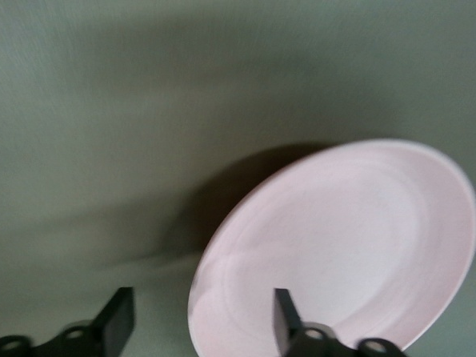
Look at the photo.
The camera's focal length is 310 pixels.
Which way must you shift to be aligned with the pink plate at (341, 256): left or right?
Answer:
Right
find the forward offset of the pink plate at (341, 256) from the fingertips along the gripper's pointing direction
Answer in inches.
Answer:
Around 2.4 in
